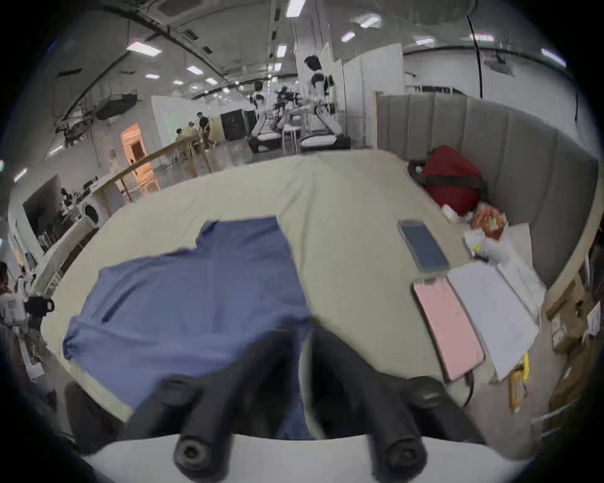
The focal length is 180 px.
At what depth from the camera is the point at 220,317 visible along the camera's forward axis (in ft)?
0.763

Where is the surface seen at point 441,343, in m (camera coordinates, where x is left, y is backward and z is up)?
(-0.180, -0.158, -0.131)

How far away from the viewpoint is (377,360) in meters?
0.170

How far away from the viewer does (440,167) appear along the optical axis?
0.400m

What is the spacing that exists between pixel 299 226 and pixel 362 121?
3.305 metres

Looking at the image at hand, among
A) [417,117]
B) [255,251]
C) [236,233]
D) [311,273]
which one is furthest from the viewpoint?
[417,117]

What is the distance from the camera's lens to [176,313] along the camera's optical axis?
0.236 m

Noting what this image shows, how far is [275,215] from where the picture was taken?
1.436 ft

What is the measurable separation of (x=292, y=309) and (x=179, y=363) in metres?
0.173

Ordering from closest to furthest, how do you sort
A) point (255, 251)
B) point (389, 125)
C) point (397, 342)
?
1. point (397, 342)
2. point (255, 251)
3. point (389, 125)

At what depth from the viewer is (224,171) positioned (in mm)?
892

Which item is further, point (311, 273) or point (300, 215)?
point (300, 215)

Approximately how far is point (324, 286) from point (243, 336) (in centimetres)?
13.7

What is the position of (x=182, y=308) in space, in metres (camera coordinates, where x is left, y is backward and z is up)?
(0.202, -0.244, -0.113)

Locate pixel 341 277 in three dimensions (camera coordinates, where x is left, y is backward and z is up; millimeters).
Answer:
(-62, -274, -57)

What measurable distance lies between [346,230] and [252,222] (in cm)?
22.1

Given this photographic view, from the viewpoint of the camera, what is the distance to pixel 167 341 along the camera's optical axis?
0.187 metres

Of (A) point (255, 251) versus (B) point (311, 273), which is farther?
(A) point (255, 251)

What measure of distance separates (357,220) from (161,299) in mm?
440

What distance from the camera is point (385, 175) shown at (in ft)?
1.893

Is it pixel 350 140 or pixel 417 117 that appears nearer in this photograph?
pixel 417 117

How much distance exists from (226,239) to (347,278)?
268 millimetres

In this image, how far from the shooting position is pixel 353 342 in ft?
0.636
